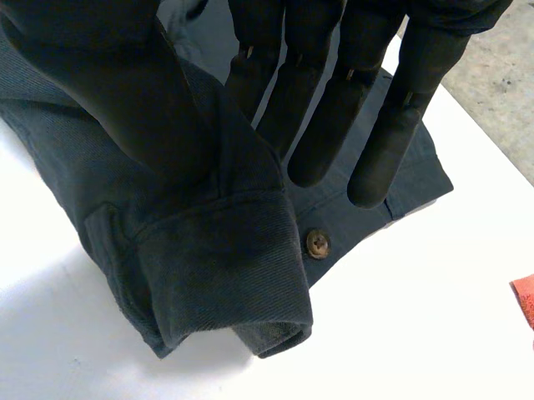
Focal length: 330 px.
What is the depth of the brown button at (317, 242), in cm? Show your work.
Actual size ≈ 2.0 cm
Edge pixels: (317, 230), (317, 258)
Size in the image = 258 - 230 = 28 px
Distance = focal length · actual size / size in the image = 330 · 2.0 / 28 = 23.6 cm
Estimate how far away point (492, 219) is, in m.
0.392
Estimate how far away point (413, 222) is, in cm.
30.3
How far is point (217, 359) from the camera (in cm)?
15.6
